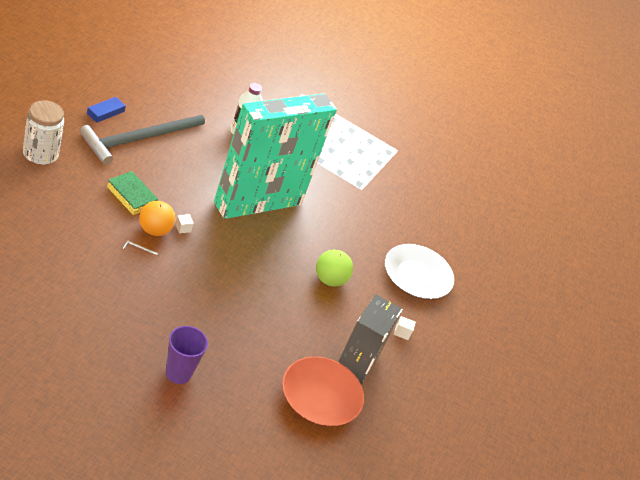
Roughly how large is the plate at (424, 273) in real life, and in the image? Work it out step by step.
Physical span ≈ 16.5 cm
Opposite edges: (387, 255), (451, 287)
Span in the image = √((451 − 387)² + (287 − 255)²) = 72 px
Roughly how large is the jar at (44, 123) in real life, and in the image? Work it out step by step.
Physical span ≈ 14.0 cm
Opposite edges: (39, 163), (47, 101)
Span in the image = √((47 − 39)² + (163 − 101)²) = 63 px
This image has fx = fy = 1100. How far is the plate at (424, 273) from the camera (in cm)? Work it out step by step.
Distance = focal length × physical span ÷ span in the image = 1100 × 16.5 ÷ 72 = 252.1 cm
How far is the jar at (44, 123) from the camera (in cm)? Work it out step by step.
Distance = focal length × physical span ÷ span in the image = 1100 × 14.0 ÷ 63 = 244.4 cm
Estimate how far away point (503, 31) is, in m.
3.429
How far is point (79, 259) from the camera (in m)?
2.287
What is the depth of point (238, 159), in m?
2.383
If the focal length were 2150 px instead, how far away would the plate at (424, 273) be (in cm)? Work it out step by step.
Distance = focal length × physical span ÷ span in the image = 2150 × 16.5 ÷ 72 = 492.7 cm
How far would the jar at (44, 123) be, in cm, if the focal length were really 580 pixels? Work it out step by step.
Distance = focal length × physical span ÷ span in the image = 580 × 14.0 ÷ 63 = 128.9 cm
